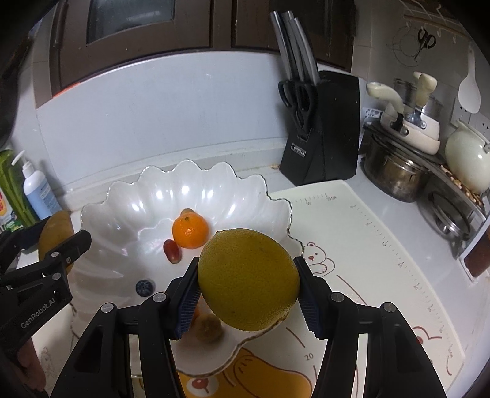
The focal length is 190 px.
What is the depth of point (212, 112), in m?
0.31
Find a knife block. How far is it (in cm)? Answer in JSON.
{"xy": [321, 128], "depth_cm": 27.2}
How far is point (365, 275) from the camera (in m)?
0.21
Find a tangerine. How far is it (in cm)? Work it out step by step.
Pixel: (190, 230)
Opposite edges: (179, 247), (201, 215)
Size in the image = √((201 - 179)² + (247 - 215)²) = 39 px
Physical size ≈ 4.8 cm
Depth = focal length × physical size / size in the image = 190 × 4.8 / 39 = 23.4 cm
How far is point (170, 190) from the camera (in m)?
0.28
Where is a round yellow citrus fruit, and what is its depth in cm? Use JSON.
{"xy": [248, 278], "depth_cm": 8.0}
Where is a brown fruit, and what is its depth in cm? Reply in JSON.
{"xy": [208, 329], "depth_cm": 13.5}
